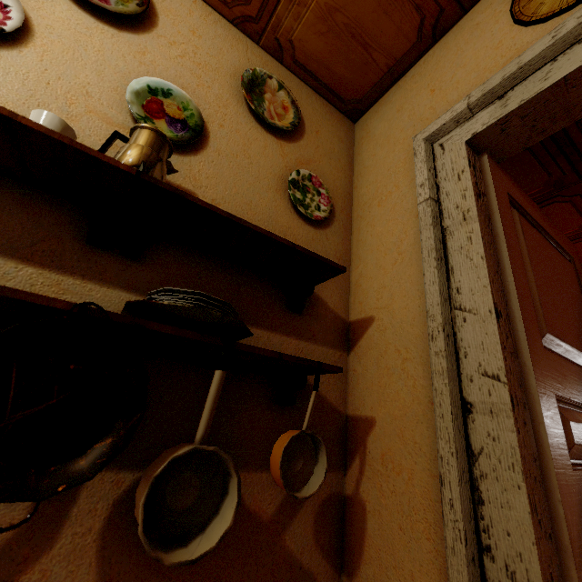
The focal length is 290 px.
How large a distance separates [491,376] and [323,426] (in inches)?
26.2

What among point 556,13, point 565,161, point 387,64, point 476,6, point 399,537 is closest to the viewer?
point 399,537

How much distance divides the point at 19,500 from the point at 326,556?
1049 millimetres

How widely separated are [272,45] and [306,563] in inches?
97.8

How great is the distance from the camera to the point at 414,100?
160 centimetres

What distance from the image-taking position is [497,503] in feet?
2.57

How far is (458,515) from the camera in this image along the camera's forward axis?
81 centimetres

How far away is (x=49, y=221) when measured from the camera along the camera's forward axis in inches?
34.9

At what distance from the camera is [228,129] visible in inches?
54.7

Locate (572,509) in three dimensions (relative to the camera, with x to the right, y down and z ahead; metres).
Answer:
(0.76, 0.59, 0.79)

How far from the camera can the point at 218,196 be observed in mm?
1254

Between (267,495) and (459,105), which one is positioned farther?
(459,105)

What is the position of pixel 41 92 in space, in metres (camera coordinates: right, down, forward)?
(-0.83, -0.66, 0.97)

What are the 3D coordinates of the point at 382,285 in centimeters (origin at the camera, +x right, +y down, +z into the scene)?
(43, -3, 138)

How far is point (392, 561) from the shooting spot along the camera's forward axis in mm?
963

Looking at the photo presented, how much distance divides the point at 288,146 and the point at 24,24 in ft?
3.58

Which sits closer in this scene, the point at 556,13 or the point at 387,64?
the point at 556,13

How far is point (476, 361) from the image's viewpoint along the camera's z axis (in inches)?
36.7

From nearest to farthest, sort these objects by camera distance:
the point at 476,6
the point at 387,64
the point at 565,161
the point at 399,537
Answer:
the point at 399,537, the point at 476,6, the point at 387,64, the point at 565,161

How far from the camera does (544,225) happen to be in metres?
1.49

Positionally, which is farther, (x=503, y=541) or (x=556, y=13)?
(x=556, y=13)

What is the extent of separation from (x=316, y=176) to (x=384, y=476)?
1436mm

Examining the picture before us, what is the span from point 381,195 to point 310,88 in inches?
36.1
